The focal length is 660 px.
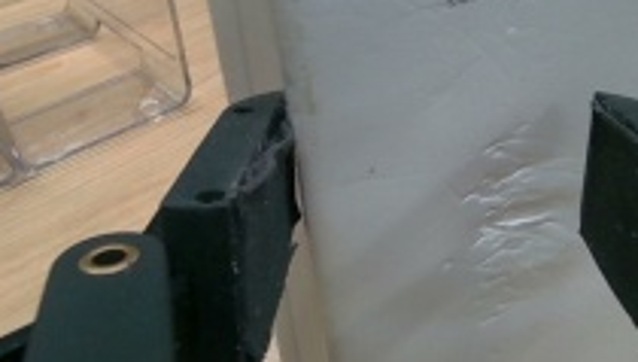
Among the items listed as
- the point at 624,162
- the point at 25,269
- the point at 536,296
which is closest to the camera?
the point at 624,162

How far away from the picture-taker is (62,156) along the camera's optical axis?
0.960 ft

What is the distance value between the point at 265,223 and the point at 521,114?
0.146ft

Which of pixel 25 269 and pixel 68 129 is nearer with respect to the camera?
pixel 25 269

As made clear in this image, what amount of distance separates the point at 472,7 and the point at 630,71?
3.9cm

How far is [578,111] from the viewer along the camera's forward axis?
0.347ft

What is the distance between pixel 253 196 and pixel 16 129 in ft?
0.875

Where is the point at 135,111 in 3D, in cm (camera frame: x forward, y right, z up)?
(31.6, -8.5, 3.3)

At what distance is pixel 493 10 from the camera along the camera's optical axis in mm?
88

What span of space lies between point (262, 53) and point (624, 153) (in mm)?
52

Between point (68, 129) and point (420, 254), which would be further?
point (68, 129)

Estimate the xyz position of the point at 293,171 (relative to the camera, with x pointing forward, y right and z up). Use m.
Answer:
(0.091, -0.003, 0.001)

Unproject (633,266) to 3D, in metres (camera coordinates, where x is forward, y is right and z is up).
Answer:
(0.078, 0.038, -0.010)

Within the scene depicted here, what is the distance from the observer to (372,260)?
10.1 centimetres

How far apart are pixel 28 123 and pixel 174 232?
0.887 ft

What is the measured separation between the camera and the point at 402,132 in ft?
0.301

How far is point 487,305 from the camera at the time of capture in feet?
0.395

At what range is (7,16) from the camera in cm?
40.5

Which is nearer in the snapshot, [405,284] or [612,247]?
[612,247]

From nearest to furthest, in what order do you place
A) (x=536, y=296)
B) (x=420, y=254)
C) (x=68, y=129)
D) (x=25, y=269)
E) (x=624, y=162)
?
(x=624, y=162)
(x=420, y=254)
(x=536, y=296)
(x=25, y=269)
(x=68, y=129)

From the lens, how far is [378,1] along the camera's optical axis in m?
0.080

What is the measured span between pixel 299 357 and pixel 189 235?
10.0cm

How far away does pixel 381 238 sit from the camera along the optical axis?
100 millimetres
